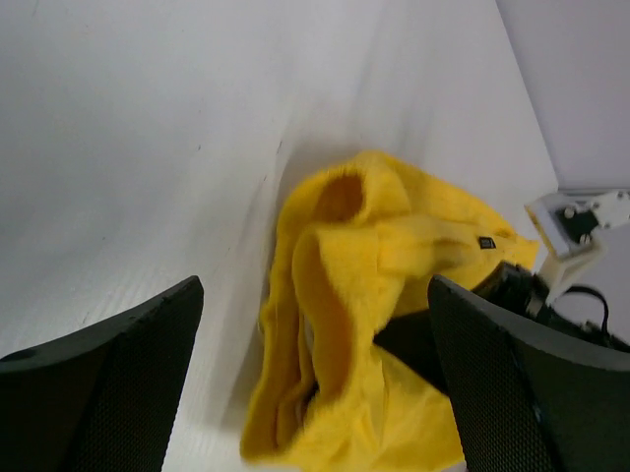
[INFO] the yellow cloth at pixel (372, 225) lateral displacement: right: 3.7 centimeters
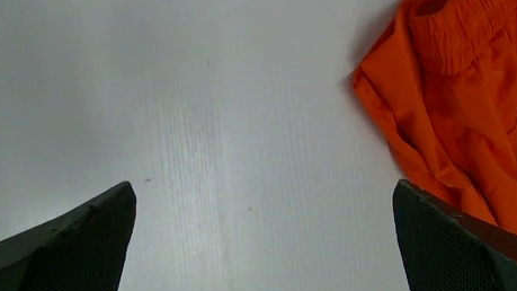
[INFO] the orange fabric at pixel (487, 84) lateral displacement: right: 17.2 centimeters
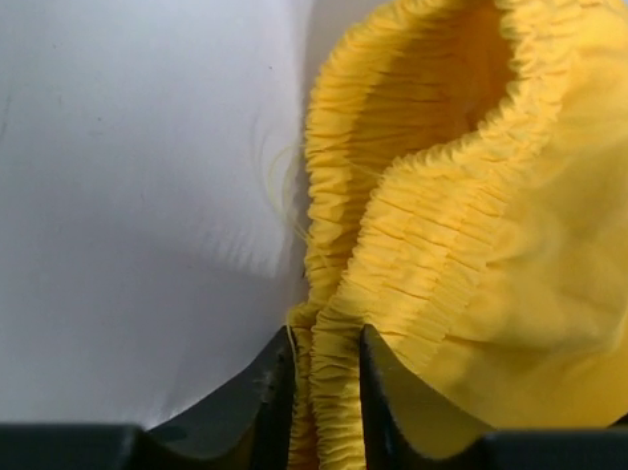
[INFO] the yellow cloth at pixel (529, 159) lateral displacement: right: 5.8 centimeters
